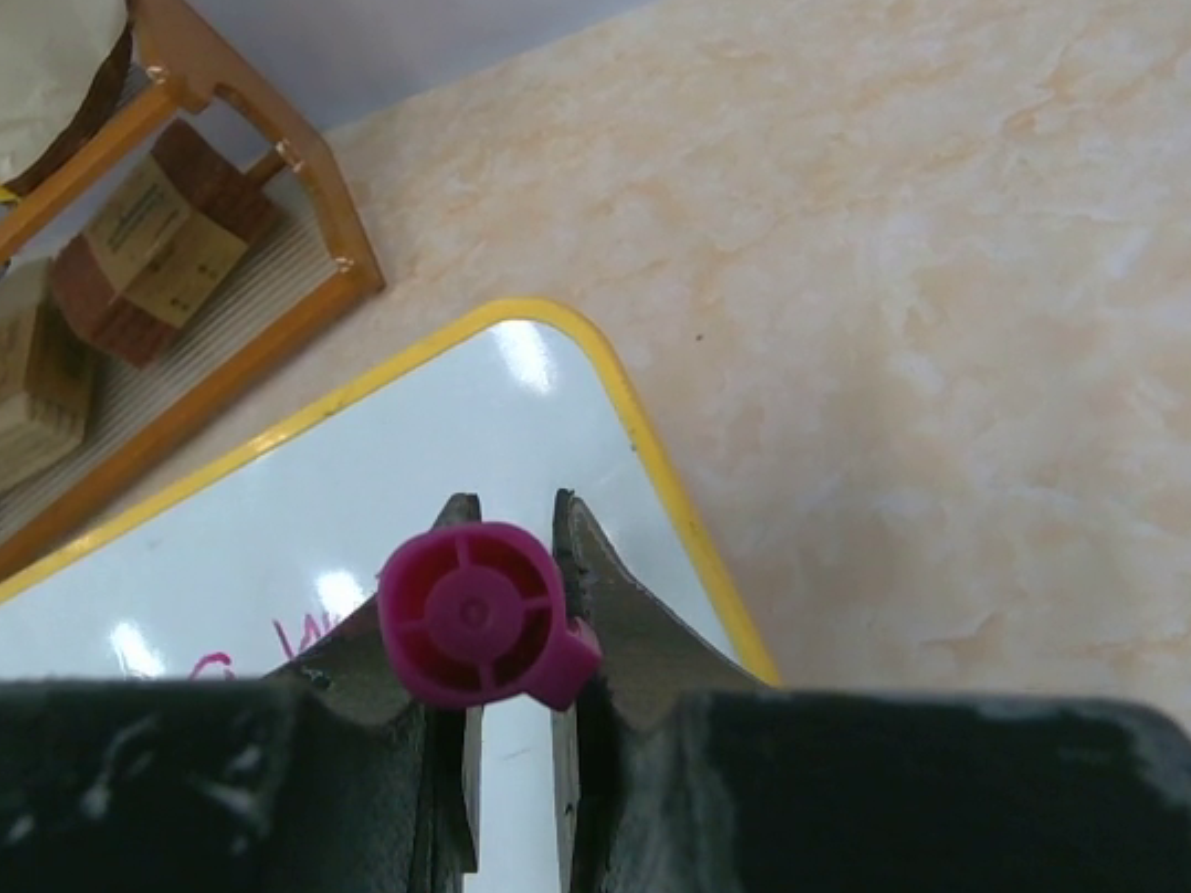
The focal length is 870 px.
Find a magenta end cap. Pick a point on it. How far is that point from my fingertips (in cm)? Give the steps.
Where the fingertips would meet: pixel (526, 514), depth ~ 14.9 cm
Magenta end cap: pixel (476, 626), depth ~ 7.5 cm
Ahead = object depth - fingertip depth = 7.5 - 14.9 = -7.4 cm
Right of the fingertips ~ -0.2 cm
Down from the fingertips ~ 0.0 cm
Total distance = sqrt(ahead**2 + right**2 + down**2) = sqrt((-7.4)**2 + (-0.2)**2 + 0.0**2) = 7.4 cm
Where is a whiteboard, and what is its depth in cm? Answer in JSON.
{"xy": [226, 575], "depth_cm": 24.5}
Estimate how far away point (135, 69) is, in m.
0.475
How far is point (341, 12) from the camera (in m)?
0.589
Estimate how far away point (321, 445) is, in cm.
23.1
